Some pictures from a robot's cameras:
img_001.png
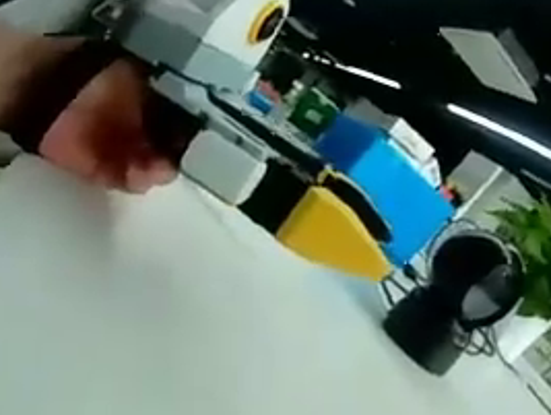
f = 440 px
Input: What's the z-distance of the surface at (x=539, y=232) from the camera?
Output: 73 centimetres
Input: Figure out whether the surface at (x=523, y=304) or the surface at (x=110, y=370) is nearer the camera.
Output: The surface at (x=110, y=370)
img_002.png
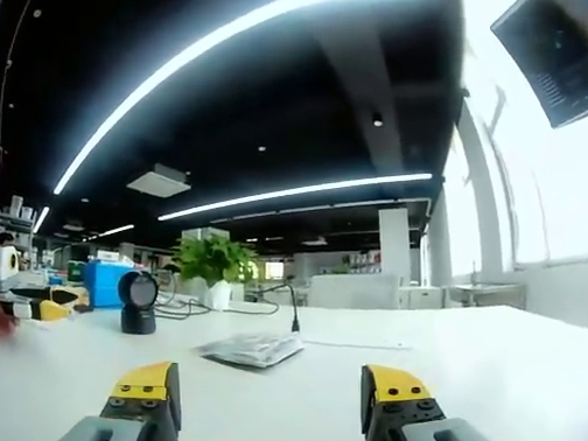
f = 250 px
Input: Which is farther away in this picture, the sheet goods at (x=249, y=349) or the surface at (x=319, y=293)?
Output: The surface at (x=319, y=293)
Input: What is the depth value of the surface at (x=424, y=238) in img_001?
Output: 73 centimetres
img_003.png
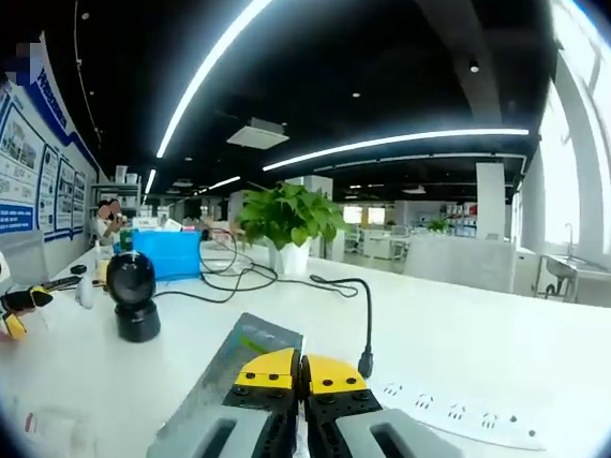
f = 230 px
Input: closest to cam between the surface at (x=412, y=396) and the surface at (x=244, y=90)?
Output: The surface at (x=412, y=396)
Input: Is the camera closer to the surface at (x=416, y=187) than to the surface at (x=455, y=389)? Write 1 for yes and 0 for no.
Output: 0
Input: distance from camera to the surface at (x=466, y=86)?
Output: 186 centimetres
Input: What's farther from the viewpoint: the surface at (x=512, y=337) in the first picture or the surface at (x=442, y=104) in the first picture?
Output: The surface at (x=442, y=104) in the first picture
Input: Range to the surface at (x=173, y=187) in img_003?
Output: 559 centimetres
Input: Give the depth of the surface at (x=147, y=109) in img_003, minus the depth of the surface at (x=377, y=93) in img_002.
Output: 45 centimetres
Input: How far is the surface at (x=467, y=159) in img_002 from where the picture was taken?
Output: 223 centimetres
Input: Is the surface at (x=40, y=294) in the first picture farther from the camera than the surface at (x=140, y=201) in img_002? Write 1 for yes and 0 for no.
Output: 0
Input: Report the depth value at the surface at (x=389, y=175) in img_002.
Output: 385 centimetres
